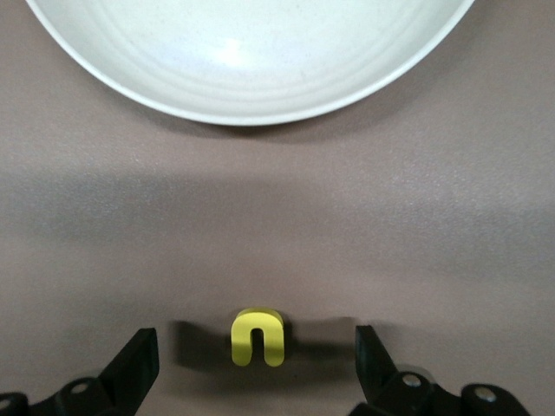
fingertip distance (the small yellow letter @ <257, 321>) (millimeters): 17
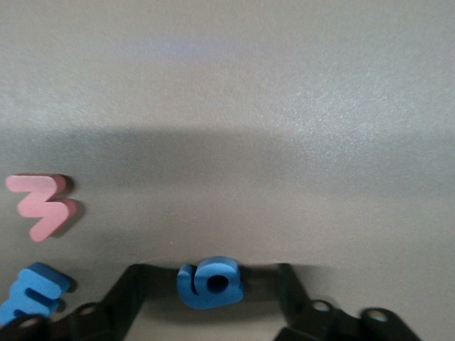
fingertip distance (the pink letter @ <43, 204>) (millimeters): 97
